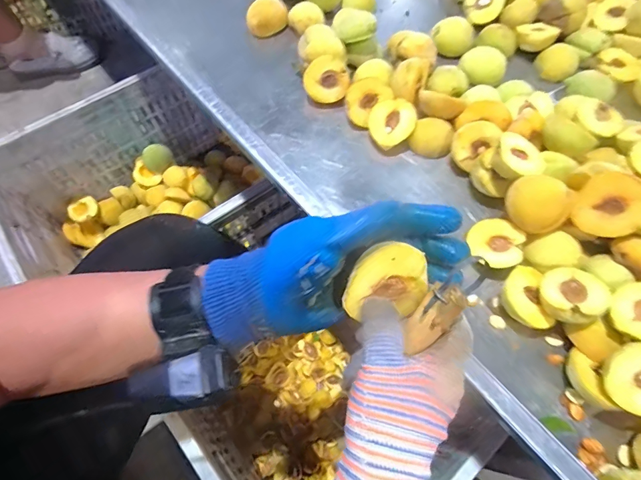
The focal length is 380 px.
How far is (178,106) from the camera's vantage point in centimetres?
79.9

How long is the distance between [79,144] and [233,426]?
0.598 metres

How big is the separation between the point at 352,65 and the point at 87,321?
45.8 cm

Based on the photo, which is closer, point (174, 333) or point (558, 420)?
point (174, 333)

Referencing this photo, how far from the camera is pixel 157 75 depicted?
2.380ft

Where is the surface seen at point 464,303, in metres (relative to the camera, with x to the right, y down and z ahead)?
(0.089, 0.039, 0.236)

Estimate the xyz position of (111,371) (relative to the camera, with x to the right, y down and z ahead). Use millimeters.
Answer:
(-152, 95, 275)

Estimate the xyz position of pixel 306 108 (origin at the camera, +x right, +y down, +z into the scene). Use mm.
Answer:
(-20, -181, 521)

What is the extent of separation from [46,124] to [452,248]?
28.85 inches

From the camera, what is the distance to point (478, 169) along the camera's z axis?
441 millimetres

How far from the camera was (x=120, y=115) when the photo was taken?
74.1cm

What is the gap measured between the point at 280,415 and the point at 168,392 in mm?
473

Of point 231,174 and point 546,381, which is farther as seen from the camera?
point 231,174

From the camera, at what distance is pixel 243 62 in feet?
1.939

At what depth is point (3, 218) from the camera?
618 mm

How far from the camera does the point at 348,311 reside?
0.872 ft

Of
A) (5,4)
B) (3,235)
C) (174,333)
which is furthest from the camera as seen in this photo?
(5,4)

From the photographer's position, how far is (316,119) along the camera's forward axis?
20.26 inches

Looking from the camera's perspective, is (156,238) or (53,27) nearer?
(156,238)

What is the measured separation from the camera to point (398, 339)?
0.808 ft

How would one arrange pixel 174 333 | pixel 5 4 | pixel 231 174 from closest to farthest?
1. pixel 174 333
2. pixel 231 174
3. pixel 5 4

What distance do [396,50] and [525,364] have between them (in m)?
0.432

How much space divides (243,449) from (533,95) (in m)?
0.691
